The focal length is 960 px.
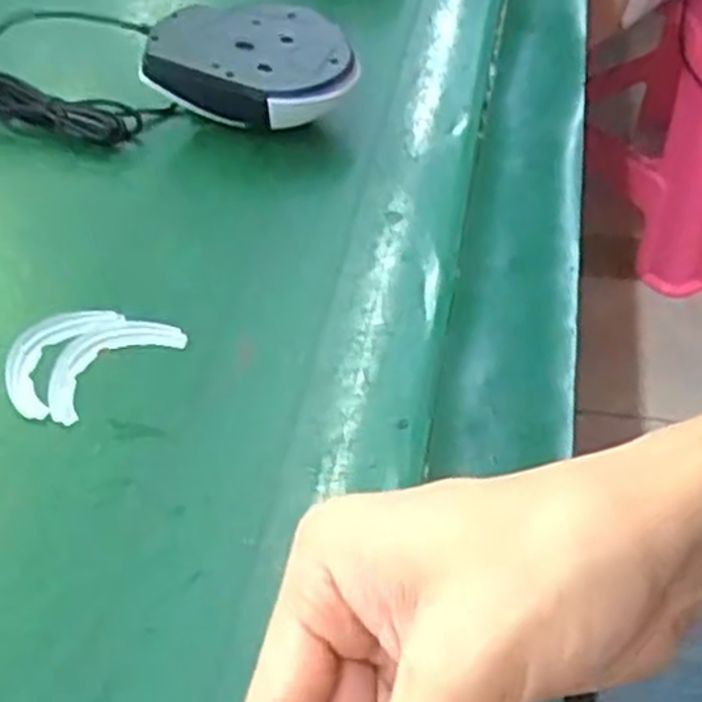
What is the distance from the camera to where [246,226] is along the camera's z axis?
1.522ft

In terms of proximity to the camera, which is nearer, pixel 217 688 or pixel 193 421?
pixel 217 688

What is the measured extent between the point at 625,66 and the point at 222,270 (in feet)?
4.755

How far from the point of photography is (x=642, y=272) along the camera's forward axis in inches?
59.23

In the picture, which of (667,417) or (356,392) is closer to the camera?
(356,392)

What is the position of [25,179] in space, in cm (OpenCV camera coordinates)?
(-16.9, -8.9, 49.2)

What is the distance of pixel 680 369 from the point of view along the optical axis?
1.350 m

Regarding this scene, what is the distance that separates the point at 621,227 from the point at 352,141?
3.747ft

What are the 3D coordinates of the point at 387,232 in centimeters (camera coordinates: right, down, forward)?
(1.7, -5.5, 44.9)

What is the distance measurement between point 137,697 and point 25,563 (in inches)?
2.45

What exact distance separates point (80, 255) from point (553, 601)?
0.309 m

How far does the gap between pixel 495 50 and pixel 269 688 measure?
1.469 ft

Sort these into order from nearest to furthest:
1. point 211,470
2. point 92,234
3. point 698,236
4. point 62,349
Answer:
1. point 211,470
2. point 62,349
3. point 92,234
4. point 698,236

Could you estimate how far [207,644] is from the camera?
310mm

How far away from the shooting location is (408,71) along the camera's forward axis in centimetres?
55.7

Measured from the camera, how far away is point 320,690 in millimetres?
231

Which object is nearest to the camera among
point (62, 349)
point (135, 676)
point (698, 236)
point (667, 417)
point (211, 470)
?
point (135, 676)

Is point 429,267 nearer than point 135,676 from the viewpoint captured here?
No

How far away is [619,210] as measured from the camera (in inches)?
60.98

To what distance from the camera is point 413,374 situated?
0.385 meters

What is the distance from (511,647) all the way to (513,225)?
26.7 cm

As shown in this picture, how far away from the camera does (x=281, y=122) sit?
497mm

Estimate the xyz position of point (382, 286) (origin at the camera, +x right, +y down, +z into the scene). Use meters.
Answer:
(0.014, -0.028, 0.420)
